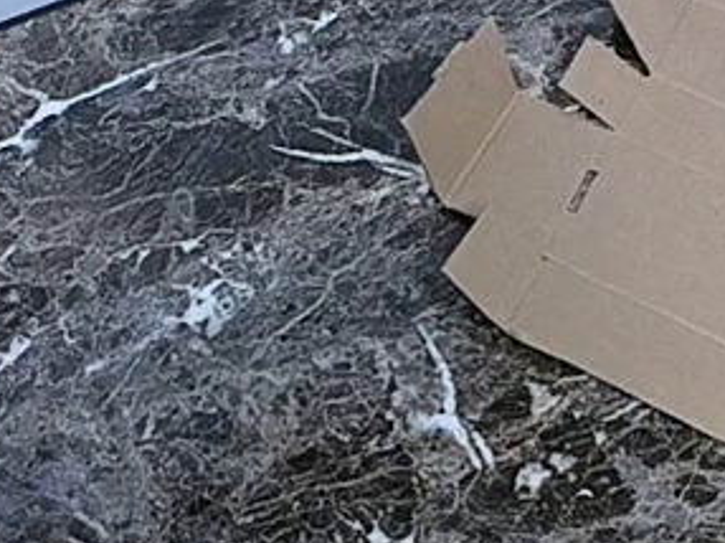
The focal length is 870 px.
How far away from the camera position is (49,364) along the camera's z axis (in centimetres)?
37.0

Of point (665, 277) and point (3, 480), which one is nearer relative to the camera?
point (3, 480)

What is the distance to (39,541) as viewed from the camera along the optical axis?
327mm

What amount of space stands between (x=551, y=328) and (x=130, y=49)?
284mm

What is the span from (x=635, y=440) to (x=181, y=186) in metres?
0.244

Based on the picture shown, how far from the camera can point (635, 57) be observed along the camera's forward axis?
0.468 metres

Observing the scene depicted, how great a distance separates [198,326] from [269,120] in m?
0.123

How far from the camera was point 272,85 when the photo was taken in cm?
45.7

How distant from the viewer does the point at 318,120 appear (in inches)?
17.45

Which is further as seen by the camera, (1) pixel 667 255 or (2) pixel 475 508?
(1) pixel 667 255

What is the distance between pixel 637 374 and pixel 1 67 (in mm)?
388

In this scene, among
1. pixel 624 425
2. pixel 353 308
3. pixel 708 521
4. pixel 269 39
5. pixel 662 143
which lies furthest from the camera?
pixel 269 39

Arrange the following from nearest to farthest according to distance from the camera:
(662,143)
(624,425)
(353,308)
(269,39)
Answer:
(624,425), (353,308), (662,143), (269,39)

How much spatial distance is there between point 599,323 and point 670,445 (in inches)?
2.48

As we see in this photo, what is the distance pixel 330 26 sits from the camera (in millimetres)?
481

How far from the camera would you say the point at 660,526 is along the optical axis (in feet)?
1.065

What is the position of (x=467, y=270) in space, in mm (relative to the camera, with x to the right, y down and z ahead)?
(46, -1, 376)

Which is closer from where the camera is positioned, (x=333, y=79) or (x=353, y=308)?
(x=353, y=308)

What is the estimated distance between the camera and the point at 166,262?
398 mm

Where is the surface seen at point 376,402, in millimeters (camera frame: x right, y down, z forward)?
(6, 54, 358)

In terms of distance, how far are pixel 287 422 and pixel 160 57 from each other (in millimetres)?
233

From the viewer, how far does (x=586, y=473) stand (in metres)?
0.338

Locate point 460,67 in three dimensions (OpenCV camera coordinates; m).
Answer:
(0.046, -0.097, 0.402)
